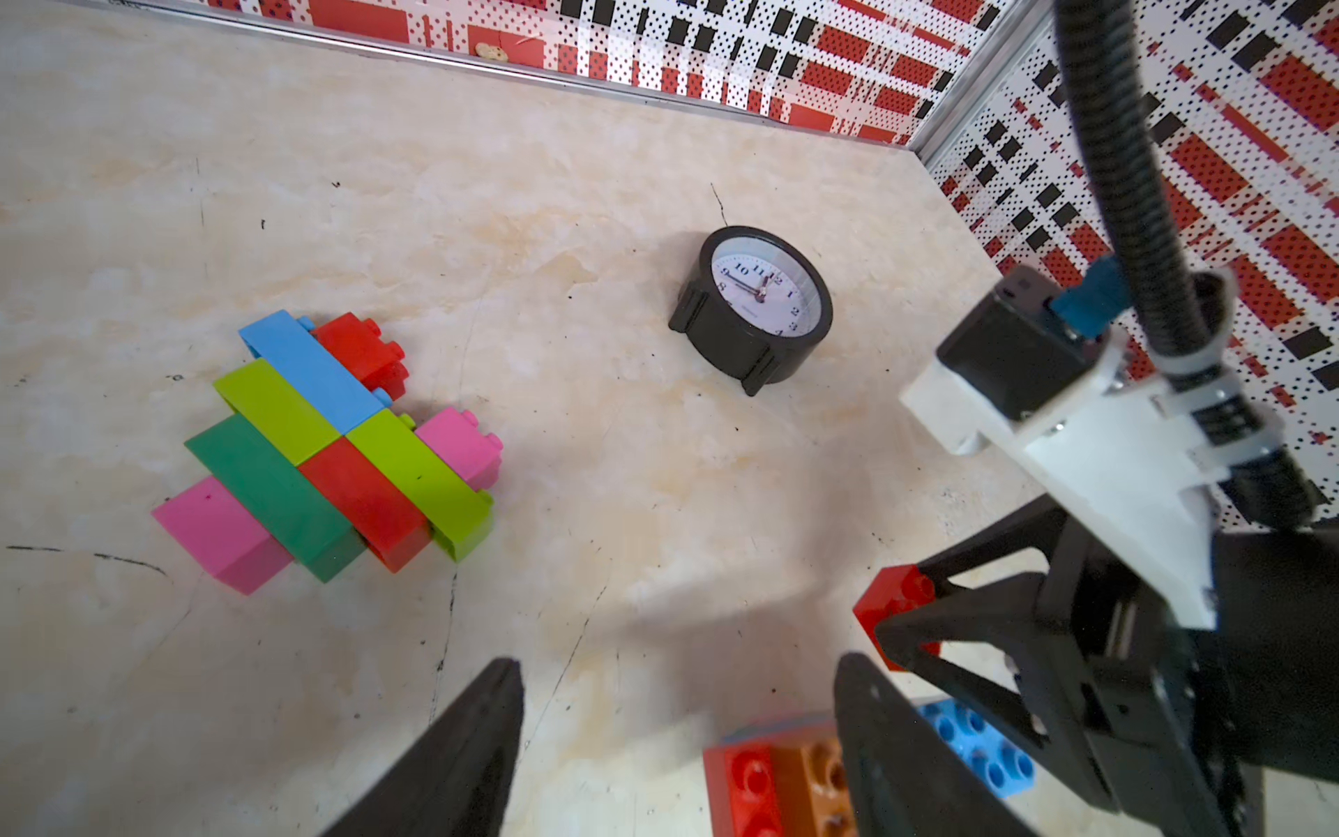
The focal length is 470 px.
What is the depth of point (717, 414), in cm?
30.9
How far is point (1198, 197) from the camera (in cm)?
46.2
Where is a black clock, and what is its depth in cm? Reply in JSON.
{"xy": [755, 303], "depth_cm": 33.2}
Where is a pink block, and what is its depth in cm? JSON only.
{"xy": [225, 538], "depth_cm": 16.6}
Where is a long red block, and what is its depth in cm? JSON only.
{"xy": [899, 591], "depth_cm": 20.9}
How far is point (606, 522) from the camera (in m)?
0.25
